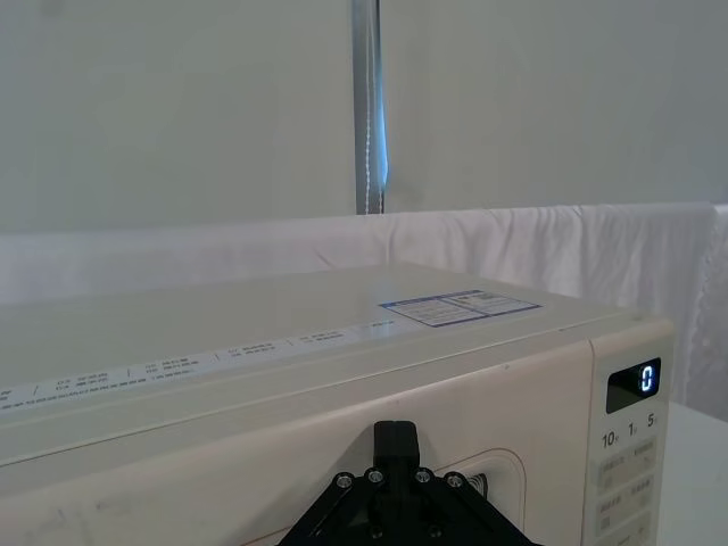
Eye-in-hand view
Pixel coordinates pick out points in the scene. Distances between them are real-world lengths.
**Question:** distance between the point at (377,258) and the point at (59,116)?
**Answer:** roughly 49.2 cm

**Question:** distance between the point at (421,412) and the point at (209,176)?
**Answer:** roughly 64.6 cm

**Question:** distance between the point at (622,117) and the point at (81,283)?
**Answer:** roughly 118.6 cm

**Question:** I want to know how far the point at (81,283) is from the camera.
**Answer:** roughly 42.9 cm

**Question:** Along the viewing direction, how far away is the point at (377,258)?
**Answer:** roughly 57.5 cm

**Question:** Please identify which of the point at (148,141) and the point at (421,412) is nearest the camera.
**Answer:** the point at (421,412)

